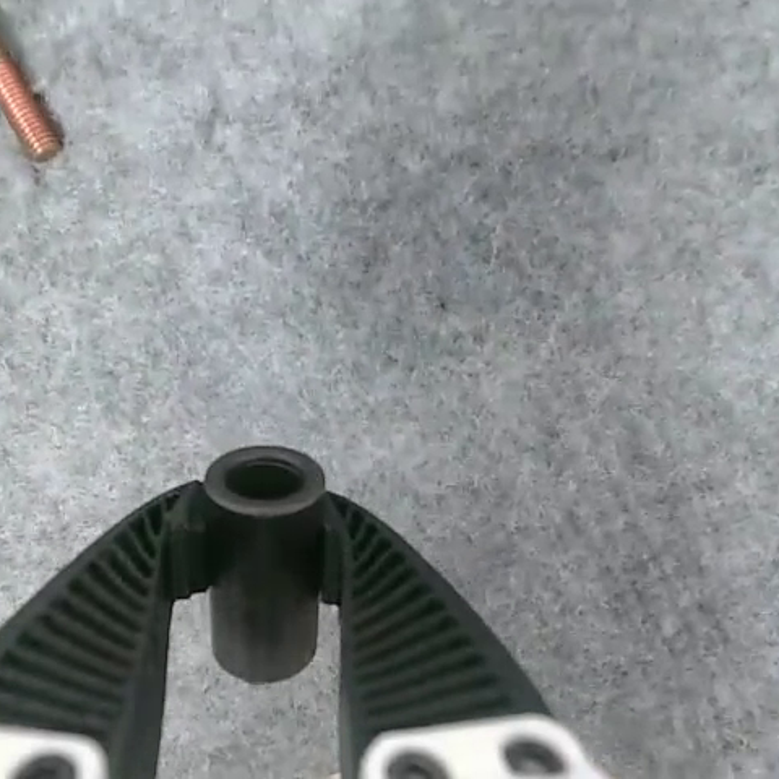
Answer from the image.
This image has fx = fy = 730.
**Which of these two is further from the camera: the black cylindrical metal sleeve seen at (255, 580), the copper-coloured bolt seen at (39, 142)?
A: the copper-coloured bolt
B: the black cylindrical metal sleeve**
A

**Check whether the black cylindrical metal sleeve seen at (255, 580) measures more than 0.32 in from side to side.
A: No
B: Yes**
B

